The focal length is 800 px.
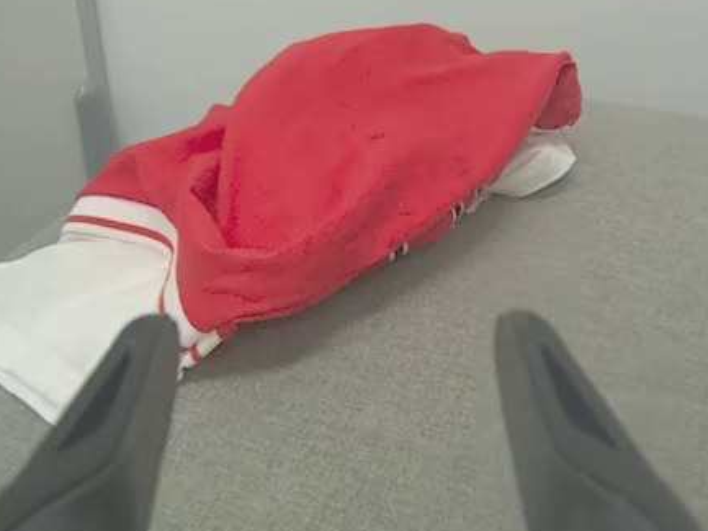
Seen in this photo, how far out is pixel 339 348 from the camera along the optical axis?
30.1cm

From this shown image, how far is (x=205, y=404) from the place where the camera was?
0.28 metres

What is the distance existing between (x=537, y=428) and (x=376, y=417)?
0.622ft

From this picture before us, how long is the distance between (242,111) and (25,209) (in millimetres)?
606

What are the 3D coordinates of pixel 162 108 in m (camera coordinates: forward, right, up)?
(0.923, -0.218, 0.178)

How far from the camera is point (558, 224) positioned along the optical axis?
1.202 feet

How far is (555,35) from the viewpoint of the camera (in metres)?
0.70

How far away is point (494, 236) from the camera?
1.181ft

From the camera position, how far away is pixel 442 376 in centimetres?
28.5

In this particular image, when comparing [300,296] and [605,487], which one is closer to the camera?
[605,487]

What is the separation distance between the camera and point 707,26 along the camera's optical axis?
648mm

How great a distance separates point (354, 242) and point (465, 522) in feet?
0.35

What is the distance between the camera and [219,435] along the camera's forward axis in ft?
0.89

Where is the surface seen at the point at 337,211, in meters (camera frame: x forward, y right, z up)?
(0.291, -0.006, 0.019)

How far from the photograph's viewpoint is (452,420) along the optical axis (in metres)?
0.27

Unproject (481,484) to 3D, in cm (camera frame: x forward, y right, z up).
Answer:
(24.6, 3.9, -6.8)

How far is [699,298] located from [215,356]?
0.19 m

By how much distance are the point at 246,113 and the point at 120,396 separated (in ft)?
0.89

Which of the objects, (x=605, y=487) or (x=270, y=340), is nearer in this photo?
(x=605, y=487)

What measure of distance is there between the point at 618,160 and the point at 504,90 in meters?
0.10
